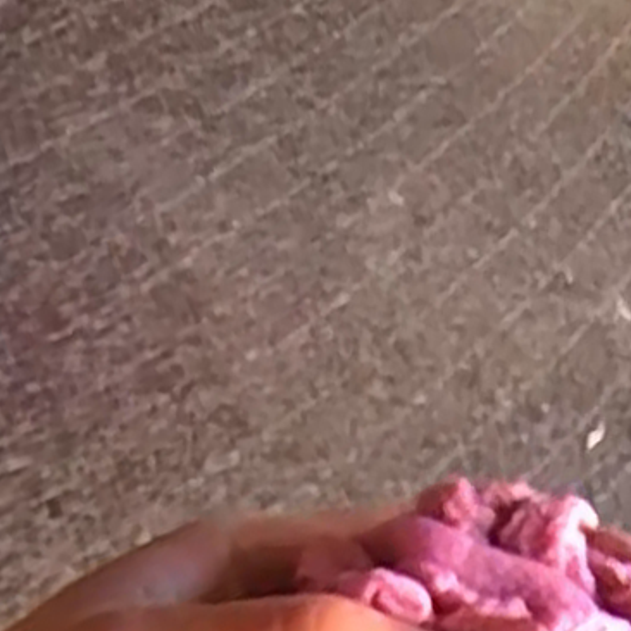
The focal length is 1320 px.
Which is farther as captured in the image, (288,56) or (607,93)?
(607,93)

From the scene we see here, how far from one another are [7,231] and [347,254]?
0.472 feet

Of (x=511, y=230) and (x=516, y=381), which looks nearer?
(x=516, y=381)

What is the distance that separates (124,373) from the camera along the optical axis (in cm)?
51.2

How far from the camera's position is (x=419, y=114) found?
26.07 inches

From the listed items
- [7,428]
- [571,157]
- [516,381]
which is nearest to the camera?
[7,428]

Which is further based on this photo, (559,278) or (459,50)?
(459,50)

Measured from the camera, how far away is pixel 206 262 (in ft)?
1.82

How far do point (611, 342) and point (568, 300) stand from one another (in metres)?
0.03

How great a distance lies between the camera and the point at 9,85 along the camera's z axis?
0.59 meters

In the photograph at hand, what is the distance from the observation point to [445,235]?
60.7cm

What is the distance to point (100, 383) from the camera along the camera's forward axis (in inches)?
19.96

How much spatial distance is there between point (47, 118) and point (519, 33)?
0.29 m

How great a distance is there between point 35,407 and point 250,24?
25.8cm

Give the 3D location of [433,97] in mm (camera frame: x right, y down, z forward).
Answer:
(61, -112, 676)

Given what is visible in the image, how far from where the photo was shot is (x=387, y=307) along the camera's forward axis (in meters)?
0.57

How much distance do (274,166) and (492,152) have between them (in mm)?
123

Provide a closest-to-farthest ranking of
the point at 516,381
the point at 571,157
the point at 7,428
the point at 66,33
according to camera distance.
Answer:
the point at 7,428
the point at 516,381
the point at 66,33
the point at 571,157

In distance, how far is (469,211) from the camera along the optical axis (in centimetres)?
62.5

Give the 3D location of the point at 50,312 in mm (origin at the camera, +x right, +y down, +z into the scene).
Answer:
(-102, -1, 517)

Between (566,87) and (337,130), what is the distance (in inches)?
6.46

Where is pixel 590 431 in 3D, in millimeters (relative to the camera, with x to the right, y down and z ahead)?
(118, 50, 560)

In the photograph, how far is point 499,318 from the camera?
0.58 meters
